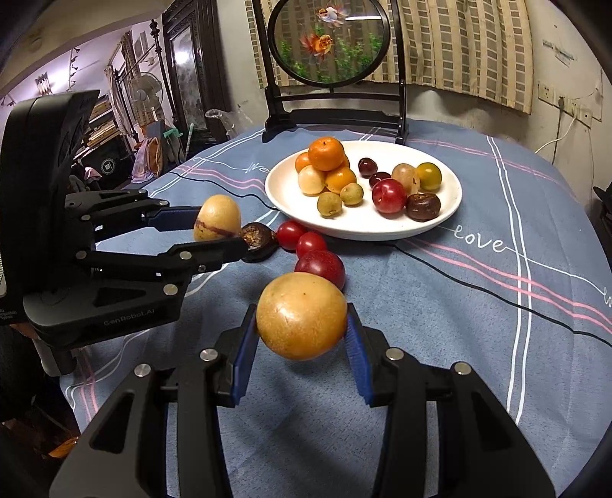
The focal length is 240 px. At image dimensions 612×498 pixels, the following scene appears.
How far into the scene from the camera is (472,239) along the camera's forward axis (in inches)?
8.19

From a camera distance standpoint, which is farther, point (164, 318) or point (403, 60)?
point (403, 60)

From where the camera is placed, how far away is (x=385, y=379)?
68 millimetres

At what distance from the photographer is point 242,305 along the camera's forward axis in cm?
20.1

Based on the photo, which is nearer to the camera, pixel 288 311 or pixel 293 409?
pixel 288 311

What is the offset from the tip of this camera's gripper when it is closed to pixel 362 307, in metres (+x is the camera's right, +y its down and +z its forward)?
(0.046, 0.010, 0.053)

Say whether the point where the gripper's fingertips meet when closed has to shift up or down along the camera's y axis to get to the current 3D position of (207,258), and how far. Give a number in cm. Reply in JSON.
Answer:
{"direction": "up", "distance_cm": 3.2}

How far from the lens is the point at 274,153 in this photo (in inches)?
17.92

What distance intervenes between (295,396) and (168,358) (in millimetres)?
114

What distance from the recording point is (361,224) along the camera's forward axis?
0.248 m

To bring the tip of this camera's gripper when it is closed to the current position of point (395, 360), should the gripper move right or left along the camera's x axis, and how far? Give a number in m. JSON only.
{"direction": "right", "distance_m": 0.032}

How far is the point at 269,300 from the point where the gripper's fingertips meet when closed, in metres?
0.031

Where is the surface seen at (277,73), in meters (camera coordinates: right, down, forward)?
(-0.146, -0.984, 1.035)

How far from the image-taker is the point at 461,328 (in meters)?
0.146

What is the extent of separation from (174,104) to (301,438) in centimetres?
219.8

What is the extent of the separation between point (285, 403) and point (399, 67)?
567 millimetres

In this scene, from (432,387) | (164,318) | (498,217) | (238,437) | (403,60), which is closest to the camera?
(432,387)

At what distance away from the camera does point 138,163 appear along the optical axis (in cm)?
168.2

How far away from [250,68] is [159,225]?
5.186 feet

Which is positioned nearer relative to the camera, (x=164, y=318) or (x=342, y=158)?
(x=164, y=318)

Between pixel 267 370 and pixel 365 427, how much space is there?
0.079 metres

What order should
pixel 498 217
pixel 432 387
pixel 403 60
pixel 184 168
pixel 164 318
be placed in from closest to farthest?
pixel 432 387 < pixel 164 318 < pixel 498 217 < pixel 403 60 < pixel 184 168

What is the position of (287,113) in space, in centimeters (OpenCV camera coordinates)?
(-4.4, -37.3, 56.4)

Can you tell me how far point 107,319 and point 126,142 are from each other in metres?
4.743

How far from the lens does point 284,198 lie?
11.60 inches

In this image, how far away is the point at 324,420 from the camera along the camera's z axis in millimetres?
120

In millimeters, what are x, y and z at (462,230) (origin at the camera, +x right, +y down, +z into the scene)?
(180, -22, 222)
